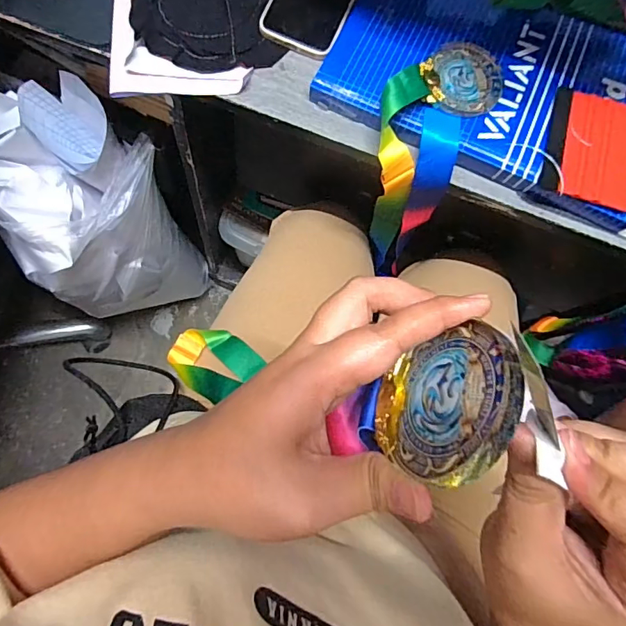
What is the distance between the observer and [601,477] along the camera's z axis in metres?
0.203

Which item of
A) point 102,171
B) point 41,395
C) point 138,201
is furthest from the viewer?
point 41,395

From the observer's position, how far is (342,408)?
25.2 centimetres

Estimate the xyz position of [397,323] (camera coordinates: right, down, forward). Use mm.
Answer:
(33, 3, 200)

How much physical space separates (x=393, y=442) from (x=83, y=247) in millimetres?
472

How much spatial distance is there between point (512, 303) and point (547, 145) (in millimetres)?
251

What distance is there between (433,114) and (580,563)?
322mm

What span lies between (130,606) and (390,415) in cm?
14.1

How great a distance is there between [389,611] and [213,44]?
0.445m

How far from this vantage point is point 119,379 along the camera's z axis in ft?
3.335

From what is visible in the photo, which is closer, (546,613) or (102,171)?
(546,613)

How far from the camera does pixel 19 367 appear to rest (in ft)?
3.083

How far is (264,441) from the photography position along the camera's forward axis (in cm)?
19.7

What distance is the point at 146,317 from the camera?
1.012m

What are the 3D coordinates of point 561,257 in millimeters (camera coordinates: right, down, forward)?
(319, -77, 653)

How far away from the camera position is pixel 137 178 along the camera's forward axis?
1.826 ft

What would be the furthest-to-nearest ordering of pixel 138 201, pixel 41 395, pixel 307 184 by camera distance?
pixel 41 395, pixel 307 184, pixel 138 201

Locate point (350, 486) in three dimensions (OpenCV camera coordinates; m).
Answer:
(0.014, 0.067, 0.204)

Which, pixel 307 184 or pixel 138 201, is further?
pixel 307 184

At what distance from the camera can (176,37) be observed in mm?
407

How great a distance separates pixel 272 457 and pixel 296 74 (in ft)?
1.183

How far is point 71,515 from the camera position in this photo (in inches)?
9.48

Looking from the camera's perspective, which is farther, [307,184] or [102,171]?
[307,184]
